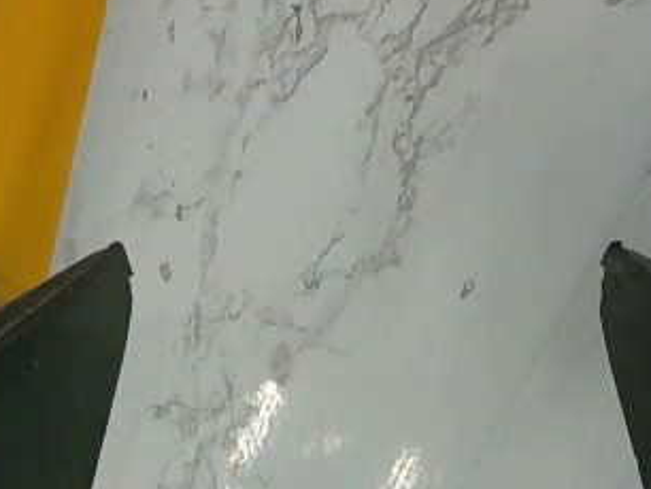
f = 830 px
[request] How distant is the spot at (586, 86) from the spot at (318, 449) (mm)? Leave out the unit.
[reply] 133
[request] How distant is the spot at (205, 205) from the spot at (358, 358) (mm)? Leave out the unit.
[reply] 109
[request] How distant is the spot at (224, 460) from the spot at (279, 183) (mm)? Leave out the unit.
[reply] 97
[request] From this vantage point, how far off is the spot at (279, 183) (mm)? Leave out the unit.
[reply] 280
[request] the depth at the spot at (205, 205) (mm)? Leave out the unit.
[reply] 321
